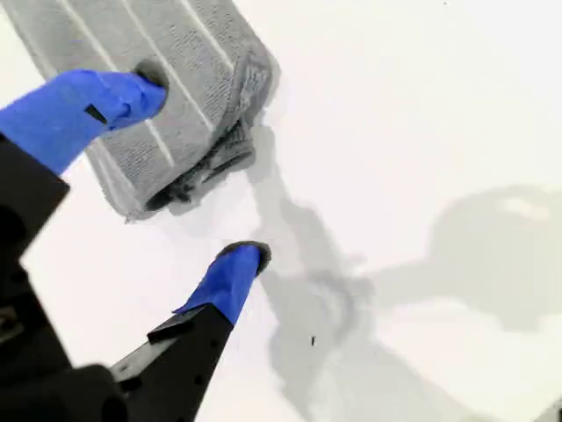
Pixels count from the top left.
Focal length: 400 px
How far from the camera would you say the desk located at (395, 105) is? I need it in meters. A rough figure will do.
~0.16 meters
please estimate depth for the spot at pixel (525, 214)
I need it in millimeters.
~156 millimeters
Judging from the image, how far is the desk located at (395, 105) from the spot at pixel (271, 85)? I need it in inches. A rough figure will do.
~2 inches
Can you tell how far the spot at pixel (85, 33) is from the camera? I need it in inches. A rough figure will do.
~8 inches
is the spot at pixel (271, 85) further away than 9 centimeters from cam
yes
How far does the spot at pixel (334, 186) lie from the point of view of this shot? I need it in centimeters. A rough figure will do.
~18 centimeters
